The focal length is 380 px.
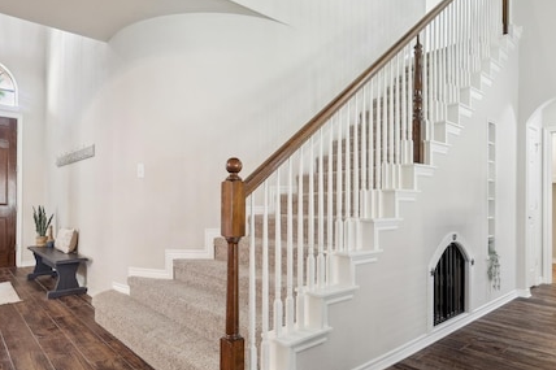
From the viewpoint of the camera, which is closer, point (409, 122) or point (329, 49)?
point (409, 122)

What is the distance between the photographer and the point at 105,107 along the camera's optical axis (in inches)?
158

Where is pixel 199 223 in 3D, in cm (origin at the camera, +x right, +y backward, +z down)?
(-72, -339, 36)

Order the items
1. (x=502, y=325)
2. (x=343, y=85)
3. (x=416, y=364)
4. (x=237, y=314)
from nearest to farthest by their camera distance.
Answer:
(x=237, y=314), (x=416, y=364), (x=502, y=325), (x=343, y=85)

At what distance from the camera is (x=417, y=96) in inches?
115

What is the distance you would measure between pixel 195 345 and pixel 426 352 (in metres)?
1.68

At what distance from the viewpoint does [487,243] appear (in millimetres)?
3927

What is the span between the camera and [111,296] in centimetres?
336

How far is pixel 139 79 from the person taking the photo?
3617 mm

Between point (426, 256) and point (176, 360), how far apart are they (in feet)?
6.38

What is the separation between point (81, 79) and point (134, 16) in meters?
1.85

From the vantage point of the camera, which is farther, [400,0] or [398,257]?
[400,0]

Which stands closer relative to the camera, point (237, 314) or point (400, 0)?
point (237, 314)

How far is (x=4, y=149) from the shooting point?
19.1ft

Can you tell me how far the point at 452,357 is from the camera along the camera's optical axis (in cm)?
273

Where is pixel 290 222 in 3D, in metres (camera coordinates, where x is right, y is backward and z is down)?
(0.06, -1.99, 0.20)

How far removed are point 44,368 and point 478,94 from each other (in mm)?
4189

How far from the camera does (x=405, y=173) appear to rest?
9.32ft

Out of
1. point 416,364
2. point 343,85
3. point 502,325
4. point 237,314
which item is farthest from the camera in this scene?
point 343,85

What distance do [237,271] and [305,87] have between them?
2498 millimetres

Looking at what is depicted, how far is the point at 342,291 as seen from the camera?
2.17 metres

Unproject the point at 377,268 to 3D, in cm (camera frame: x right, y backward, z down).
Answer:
(63, -247, 54)

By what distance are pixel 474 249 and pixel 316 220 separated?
65.6 inches
